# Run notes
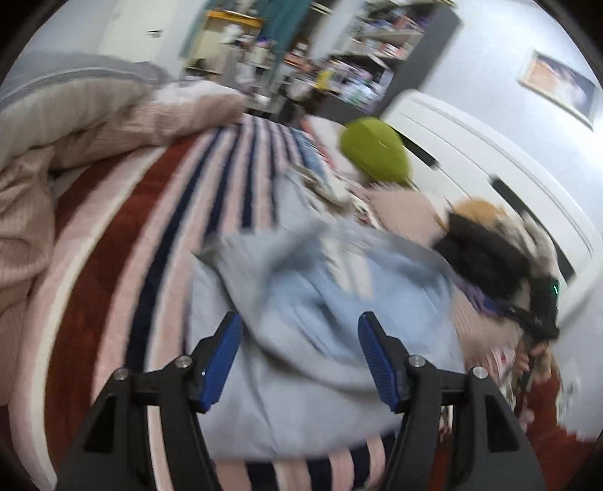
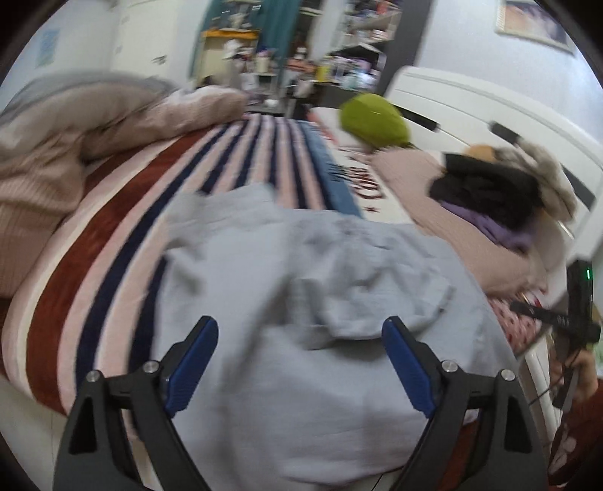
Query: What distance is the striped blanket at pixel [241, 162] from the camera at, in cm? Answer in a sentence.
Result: It's roughly 58.5 cm from the lens.
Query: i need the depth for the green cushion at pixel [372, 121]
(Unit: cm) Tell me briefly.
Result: 80.8 cm or so.
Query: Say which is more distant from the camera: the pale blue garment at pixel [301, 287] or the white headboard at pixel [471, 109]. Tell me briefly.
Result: The white headboard, by depth.
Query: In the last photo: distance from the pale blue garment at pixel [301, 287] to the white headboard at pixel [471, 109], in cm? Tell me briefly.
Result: Just about 111.9 cm.
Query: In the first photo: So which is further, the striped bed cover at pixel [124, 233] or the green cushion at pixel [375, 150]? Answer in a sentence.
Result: The more distant is the green cushion.
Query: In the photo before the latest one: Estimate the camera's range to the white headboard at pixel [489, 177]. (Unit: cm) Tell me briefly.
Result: Looks like 69.4 cm.
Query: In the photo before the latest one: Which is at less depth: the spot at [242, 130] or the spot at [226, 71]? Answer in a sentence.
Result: Pretty sure it's the spot at [242, 130].
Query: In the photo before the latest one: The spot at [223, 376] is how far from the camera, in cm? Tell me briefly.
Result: Roughly 8.4 cm.
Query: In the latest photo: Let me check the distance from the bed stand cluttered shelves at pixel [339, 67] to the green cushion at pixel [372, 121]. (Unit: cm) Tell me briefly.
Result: ~156.8 cm
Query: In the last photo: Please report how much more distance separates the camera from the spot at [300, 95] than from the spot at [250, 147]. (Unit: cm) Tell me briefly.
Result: Something like 87.6 cm.
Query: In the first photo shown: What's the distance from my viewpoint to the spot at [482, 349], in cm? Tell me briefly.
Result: Somewhere near 41.2 cm.
